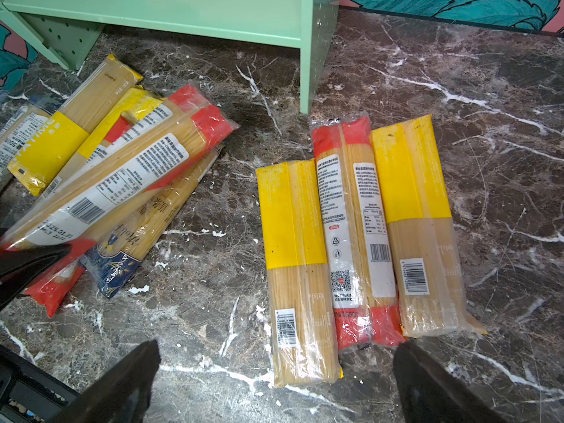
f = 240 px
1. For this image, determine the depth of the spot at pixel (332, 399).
approximately 0.275 metres
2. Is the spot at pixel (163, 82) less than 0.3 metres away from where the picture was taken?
no
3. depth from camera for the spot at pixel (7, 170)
approximately 0.403 metres
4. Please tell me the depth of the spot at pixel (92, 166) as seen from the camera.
approximately 0.248 metres
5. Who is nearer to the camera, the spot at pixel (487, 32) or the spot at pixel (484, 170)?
the spot at pixel (484, 170)
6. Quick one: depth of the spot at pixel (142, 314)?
approximately 0.324 metres
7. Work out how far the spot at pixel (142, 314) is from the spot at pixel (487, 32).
approximately 0.687 metres
